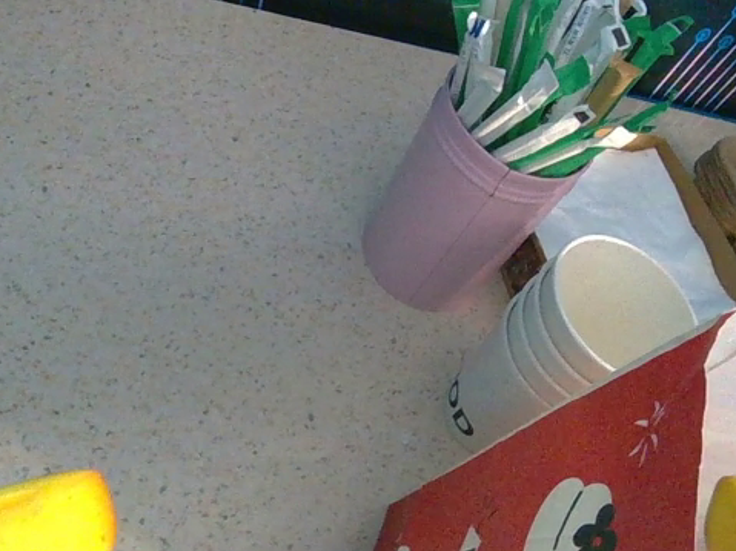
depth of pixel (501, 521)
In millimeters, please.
215 mm

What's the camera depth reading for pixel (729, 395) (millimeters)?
191 mm

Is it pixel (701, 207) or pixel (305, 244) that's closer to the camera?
pixel (305, 244)

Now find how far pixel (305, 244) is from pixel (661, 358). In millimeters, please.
311 mm

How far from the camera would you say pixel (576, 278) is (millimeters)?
325 mm

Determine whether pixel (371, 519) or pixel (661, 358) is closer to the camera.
pixel (661, 358)

